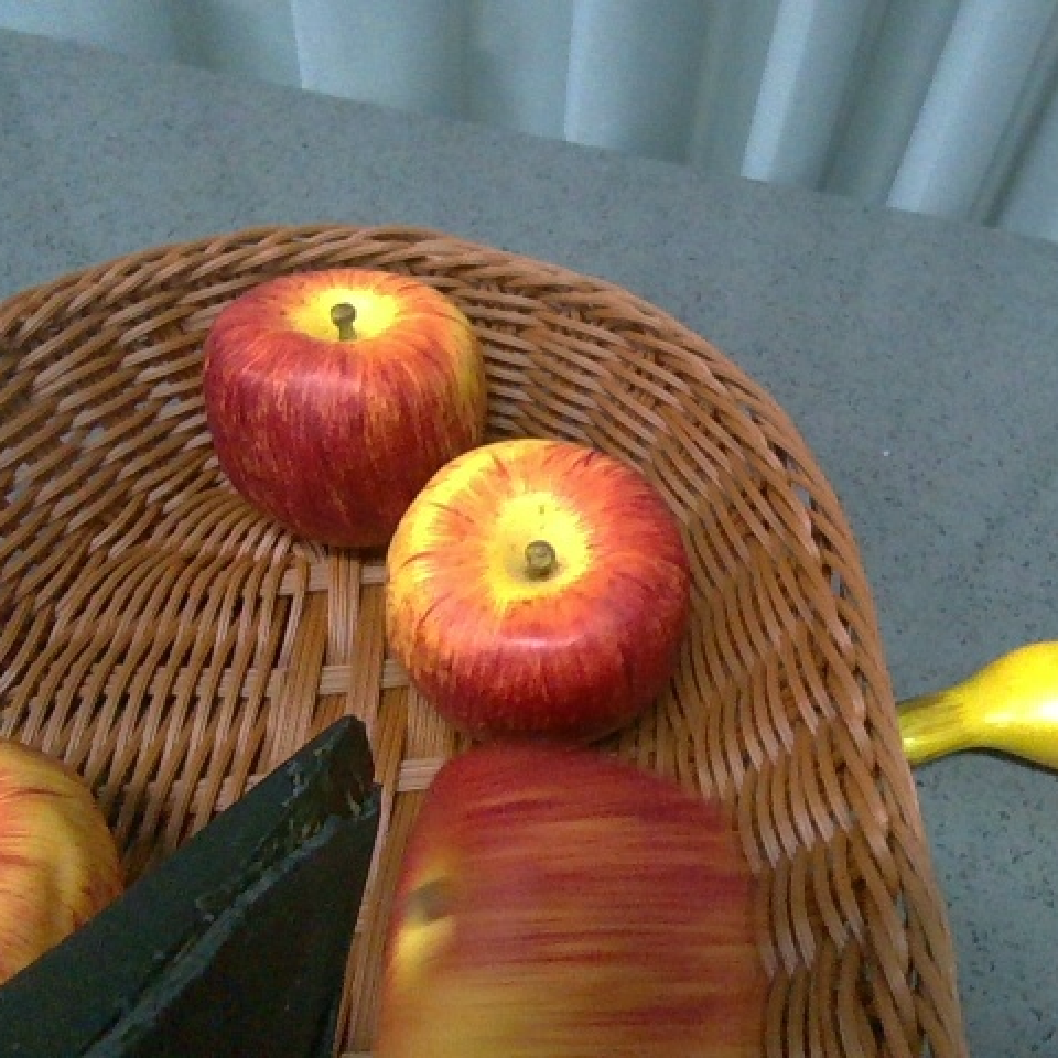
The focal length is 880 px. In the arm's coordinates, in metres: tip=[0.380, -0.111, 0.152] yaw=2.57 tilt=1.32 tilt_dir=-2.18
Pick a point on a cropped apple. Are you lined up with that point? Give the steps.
Cropped apple: pixel (16, 862)
Spot straight below the gripper: (590, 1050)
Offset right in the picture: about -0.098 m
Offset up in the picture: about 0.004 m
Picture right, in the arm's axes = (cos(yaw), sin(yaw)) = (cos(2.57), sin(2.57)) = (-0.841, 0.541)
Picture up, in the arm's axes = (-sin(yaw), cos(yaw)) = (-0.541, -0.841)
Move = offset right * picture right + offset up * picture up = -0.098 * (-0.841, 0.541) + 0.004 * (-0.541, -0.841) = (0.080, -0.056) m
Target = tip + move = (0.380, -0.111) + (0.080, -0.056) = (0.460, -0.167) m
Distance to move = sqrt(0.080^2 + (-0.056)^2) = 0.098 m
Lined up (within 0.02 m)? 0.098 >= 0.02, so no
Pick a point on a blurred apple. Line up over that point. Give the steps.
Blurred apple: pixel (569, 913)
Spot straight below the gripper: (590, 1050)
Offset right in the picture: about -0.011 m
Offset up in the picture: about 0.005 m
Picture right, in the arm's axes = (cos(yaw), sin(yaw)) = (cos(2.57), sin(2.57)) = (-0.841, 0.541)
Picture up, in the arm's axes = (-sin(yaw), cos(yaw)) = (-0.541, -0.841)
Move = offset right * picture right + offset up * picture up = -0.011 * (-0.841, 0.541) + 0.005 * (-0.541, -0.841) = (0.007, -0.010) m
Target = tip + move = (0.380, -0.111) + (0.007, -0.010) = (0.387, -0.121) m
Distance to move = sqrt(0.007^2 + (-0.010)^2) = 0.012 m
Lined up already (within 0.02 m)? 0.012 < 0.02, so yes
